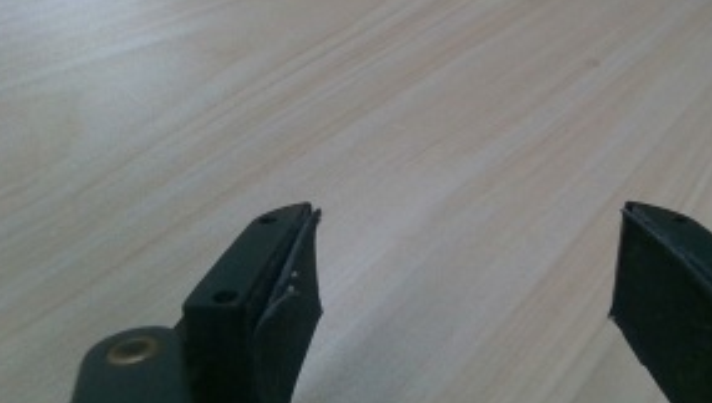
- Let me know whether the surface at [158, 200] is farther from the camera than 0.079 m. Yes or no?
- Yes
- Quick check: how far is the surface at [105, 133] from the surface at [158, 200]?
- About 0.031 m
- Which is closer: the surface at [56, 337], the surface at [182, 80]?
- The surface at [56, 337]
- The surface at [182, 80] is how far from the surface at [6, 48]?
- About 0.057 m
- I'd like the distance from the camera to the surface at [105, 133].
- About 0.177 m
